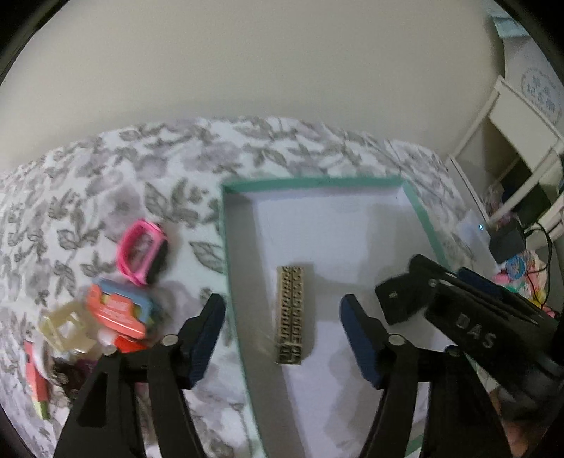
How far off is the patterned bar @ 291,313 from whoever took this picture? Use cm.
It's about 16.4cm away.
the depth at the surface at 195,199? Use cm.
Somewhere near 22.2cm.
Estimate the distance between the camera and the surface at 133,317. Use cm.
The depth is 13.9cm.
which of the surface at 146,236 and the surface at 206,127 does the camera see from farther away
The surface at 206,127 is farther.
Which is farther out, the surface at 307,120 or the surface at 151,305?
I think the surface at 307,120.
